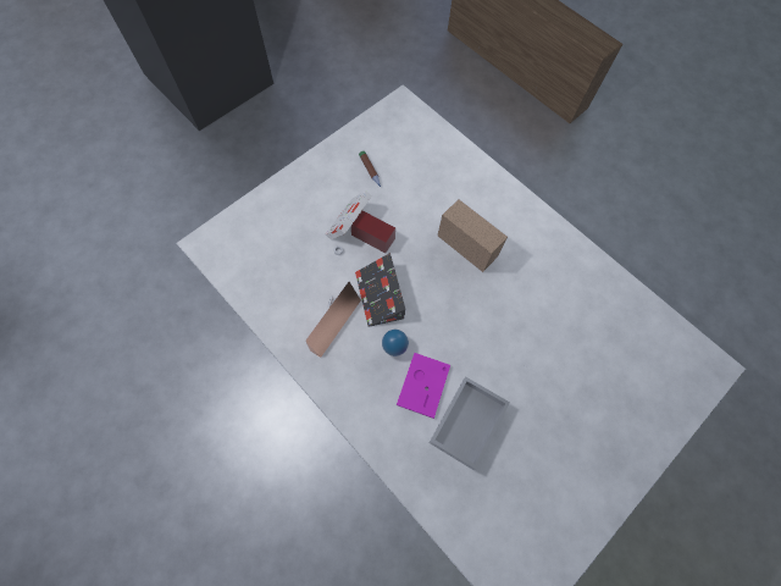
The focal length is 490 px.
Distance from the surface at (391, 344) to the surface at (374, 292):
13.7 cm
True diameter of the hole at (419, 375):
2.3 cm
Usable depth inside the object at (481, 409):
2.6 cm
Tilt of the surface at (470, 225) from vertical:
90°
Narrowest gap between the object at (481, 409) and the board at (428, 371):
1.4 cm
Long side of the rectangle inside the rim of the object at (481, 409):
13.5 cm
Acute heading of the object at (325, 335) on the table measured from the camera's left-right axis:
58°
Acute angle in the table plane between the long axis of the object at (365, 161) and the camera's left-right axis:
65°
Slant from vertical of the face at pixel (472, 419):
90°
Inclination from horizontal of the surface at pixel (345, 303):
70°
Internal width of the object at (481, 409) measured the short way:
8.7 cm
